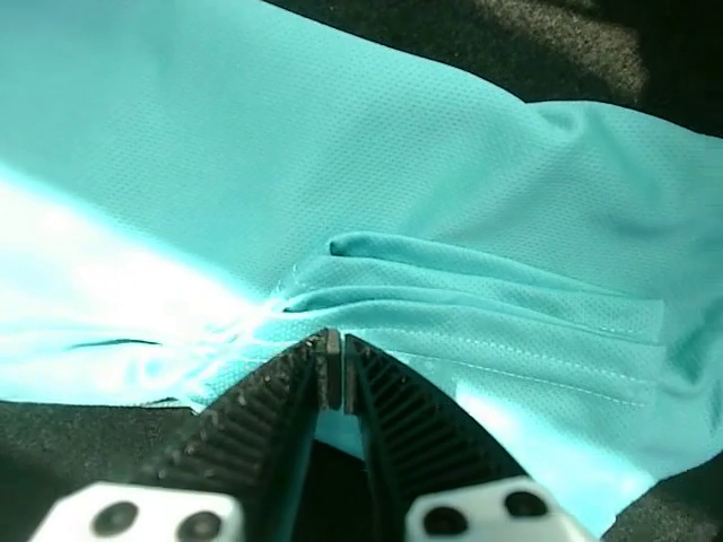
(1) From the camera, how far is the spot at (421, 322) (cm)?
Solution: Around 14.7 centimetres.
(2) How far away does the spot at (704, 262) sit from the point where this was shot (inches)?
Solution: It's 5.8 inches away.
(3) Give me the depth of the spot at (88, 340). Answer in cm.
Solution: Roughly 15.8 centimetres.
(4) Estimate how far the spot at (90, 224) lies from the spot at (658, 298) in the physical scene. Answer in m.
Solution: About 0.168 metres apart.
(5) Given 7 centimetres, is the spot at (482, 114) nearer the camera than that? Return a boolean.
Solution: false
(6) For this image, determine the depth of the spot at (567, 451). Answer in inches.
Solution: It's 5.8 inches away.
